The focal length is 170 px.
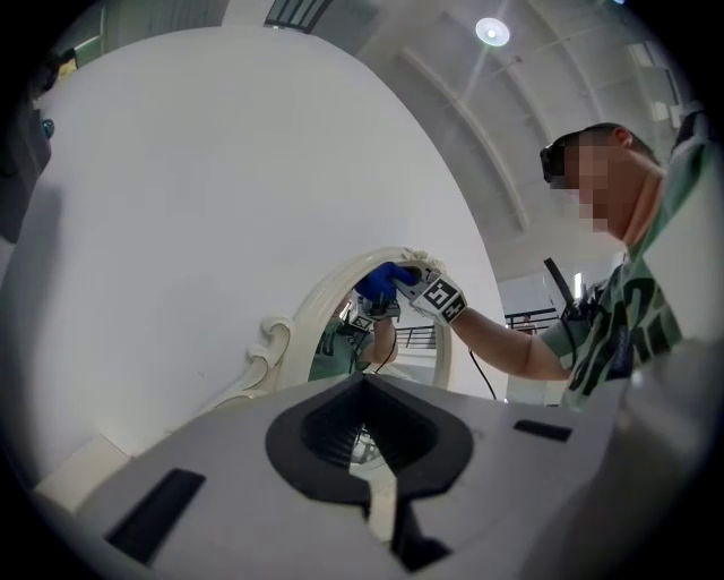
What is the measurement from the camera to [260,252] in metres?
0.294

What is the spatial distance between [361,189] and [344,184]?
0.061 metres

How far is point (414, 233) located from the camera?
24.09 inches

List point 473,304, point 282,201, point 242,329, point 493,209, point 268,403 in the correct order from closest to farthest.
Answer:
point 268,403, point 242,329, point 282,201, point 473,304, point 493,209

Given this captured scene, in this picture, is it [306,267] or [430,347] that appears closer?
[306,267]

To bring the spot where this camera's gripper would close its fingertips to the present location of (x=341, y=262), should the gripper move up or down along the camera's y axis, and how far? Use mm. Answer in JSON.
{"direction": "up", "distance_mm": 117}

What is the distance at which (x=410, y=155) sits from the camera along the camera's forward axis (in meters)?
0.796

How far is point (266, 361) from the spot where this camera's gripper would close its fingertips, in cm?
21.0

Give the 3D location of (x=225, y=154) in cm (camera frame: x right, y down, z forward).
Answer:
(-31.5, -30.9, 26.5)

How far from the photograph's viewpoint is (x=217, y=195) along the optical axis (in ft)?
0.831

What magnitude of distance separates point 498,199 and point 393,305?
5127 mm

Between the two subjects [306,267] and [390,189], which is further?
[390,189]

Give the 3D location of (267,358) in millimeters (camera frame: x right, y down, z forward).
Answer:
(-149, 108, 235)

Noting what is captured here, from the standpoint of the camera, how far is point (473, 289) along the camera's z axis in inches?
35.64

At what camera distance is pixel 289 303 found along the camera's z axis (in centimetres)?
31.1

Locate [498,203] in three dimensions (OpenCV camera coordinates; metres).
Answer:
(3.513, -2.240, 3.492)

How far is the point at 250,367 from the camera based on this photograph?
0.775 ft

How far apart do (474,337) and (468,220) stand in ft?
4.025

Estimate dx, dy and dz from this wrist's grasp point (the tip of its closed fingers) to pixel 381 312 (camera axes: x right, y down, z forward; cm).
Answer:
(3.9, 0.6, 32.5)

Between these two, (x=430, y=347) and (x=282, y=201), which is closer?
(x=282, y=201)

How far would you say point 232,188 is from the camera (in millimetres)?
272

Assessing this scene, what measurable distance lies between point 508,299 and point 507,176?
3.282 metres

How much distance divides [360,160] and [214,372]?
2.321 ft

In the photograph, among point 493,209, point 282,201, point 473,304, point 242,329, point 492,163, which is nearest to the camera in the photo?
point 242,329

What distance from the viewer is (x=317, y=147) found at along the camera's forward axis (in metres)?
0.420

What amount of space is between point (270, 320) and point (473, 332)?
1.356 ft

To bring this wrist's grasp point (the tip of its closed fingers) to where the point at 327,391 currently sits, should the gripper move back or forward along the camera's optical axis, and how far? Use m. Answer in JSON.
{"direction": "back", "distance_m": 0.027}
